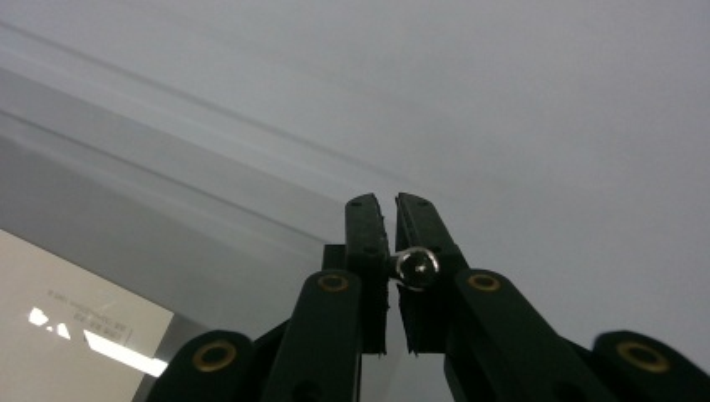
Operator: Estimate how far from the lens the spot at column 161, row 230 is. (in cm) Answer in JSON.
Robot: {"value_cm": 15.8}
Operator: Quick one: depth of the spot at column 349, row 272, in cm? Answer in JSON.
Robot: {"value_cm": 7.5}
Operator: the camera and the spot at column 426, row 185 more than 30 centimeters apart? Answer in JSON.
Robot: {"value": false}
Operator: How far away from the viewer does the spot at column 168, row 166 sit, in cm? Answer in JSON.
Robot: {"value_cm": 16.7}
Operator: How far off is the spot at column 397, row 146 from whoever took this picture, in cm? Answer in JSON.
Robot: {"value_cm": 17.2}
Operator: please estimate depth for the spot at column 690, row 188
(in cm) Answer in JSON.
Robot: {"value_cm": 16.9}
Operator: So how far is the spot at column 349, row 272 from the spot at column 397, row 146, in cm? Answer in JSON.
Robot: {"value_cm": 10.7}
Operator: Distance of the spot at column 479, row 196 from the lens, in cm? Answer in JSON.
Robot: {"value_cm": 16.6}
